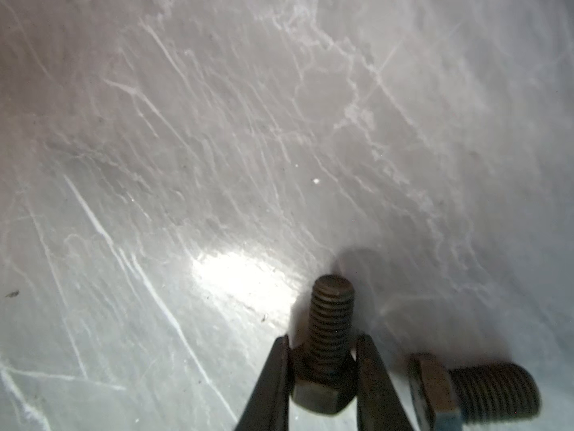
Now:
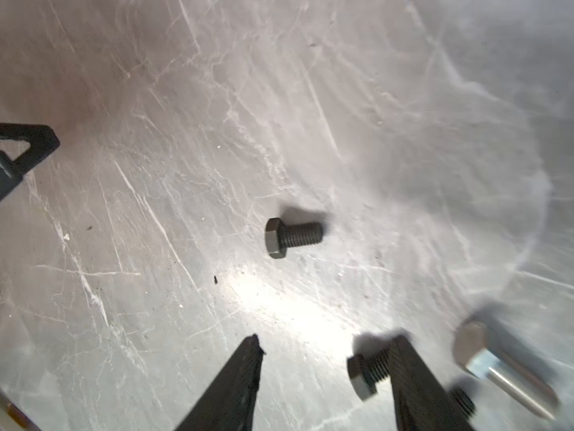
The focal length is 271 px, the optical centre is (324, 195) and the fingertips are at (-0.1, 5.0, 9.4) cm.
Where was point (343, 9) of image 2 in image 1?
out of view
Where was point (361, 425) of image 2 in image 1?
out of view
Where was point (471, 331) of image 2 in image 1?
out of view
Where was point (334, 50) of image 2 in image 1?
out of view
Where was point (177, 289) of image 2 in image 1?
[202, 426]
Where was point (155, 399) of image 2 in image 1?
out of view
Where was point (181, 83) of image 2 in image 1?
[230, 22]
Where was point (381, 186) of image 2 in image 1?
out of view
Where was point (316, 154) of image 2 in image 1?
[559, 233]
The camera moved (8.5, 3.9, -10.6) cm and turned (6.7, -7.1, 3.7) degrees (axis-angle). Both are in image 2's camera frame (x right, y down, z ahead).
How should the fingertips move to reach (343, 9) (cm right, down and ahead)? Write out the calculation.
Match in image 1: out of view, so can't triangulate
Depth by eye ≈ 16.5 cm
Right of the camera ≈ 1.2 cm
Down from the camera ≈ -10.6 cm
Offset = (right, down, depth) - fingertips = (1.2, -10.6, 16.5) - (-0.1, 5.0, 9.4) = (1.3, -15.6, 7.1) cm
Would closing now pinch that exact spot? no
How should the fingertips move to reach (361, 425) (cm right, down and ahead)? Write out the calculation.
Match in image 1: out of view, so can't triangulate
Depth by eye ≈ 17.7 cm
Right of the camera ≈ 2.4 cm
Down from the camera ≈ 14.0 cm
Offset = (right, down, depth) - fingertips = (2.4, 14.0, 17.7) - (-0.1, 5.0, 9.4) = (2.5, 9.0, 8.3) cm
Would closing now pinch that exact spot? no
